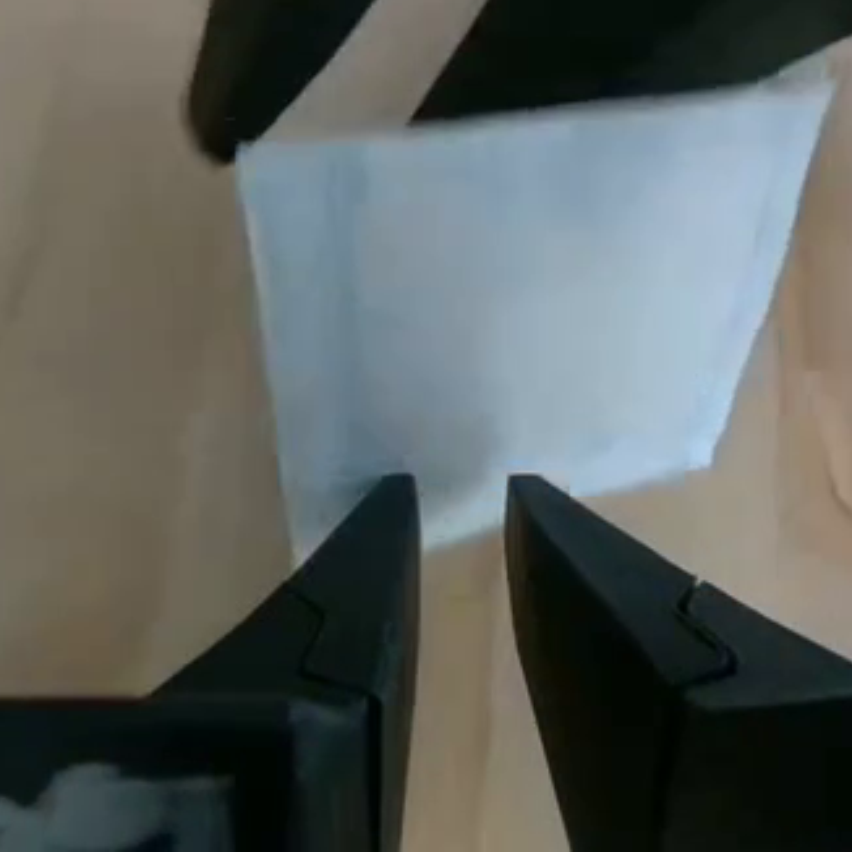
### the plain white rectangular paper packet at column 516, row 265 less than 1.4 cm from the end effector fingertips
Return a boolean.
false

